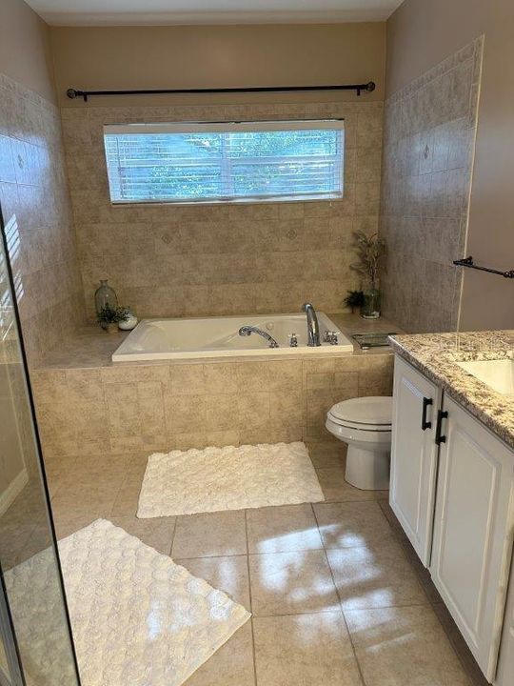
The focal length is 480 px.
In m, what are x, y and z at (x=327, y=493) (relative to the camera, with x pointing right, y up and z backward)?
(0.36, -0.76, -2.42)

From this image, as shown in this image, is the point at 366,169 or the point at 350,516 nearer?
the point at 350,516

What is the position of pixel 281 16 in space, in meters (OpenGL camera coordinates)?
(0.17, 2.24, -3.29)

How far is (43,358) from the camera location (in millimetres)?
2938

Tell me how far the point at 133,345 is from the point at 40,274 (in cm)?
73

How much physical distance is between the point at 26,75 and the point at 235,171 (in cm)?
150

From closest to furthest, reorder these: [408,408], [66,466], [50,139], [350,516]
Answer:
[408,408] → [350,516] → [66,466] → [50,139]

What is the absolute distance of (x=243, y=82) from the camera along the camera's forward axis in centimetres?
348

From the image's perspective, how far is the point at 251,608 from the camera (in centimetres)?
175

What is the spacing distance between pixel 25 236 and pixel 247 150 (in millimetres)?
1765

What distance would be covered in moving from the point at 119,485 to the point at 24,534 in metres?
1.38

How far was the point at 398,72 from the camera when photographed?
328 cm

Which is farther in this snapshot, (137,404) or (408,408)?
(137,404)

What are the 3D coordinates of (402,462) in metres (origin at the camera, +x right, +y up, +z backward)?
(0.56, -0.46, -1.84)

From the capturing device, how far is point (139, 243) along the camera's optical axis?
3744mm

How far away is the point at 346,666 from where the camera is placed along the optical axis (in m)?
1.52

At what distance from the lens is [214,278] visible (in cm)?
385

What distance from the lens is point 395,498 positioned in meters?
1.95

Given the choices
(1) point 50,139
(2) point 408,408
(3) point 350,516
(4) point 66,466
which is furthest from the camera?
(1) point 50,139

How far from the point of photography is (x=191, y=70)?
343cm

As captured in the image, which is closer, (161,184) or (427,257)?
(427,257)

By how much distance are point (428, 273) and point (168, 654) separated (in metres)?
2.39

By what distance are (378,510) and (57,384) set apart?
188 centimetres
